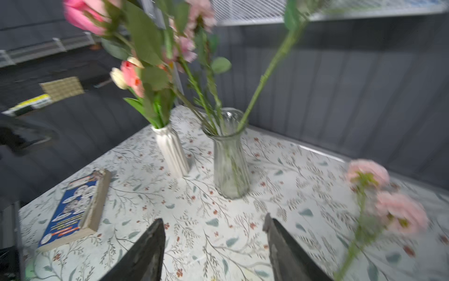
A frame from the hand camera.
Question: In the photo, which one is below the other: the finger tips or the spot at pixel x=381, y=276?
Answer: The spot at pixel x=381, y=276 appears below the finger tips in the photo.

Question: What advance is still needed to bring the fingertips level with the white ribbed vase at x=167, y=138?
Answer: 12.0 inches forward.

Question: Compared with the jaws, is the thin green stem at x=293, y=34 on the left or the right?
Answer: From what I can see, right.

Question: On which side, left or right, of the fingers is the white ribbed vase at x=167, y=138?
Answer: Left for the white ribbed vase at x=167, y=138.

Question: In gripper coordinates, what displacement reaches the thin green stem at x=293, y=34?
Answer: In the tool frame, the offset from the fingertips to the thin green stem at x=293, y=34 is 4.0 inches right, 4.3 inches up and 7.5 inches forward.

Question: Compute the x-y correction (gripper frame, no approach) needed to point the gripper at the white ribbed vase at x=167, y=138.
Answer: The gripper should go 5.3 inches left and 3.9 inches down.

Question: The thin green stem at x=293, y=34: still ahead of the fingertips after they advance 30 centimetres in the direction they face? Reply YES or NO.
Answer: NO

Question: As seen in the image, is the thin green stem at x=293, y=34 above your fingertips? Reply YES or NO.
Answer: YES.

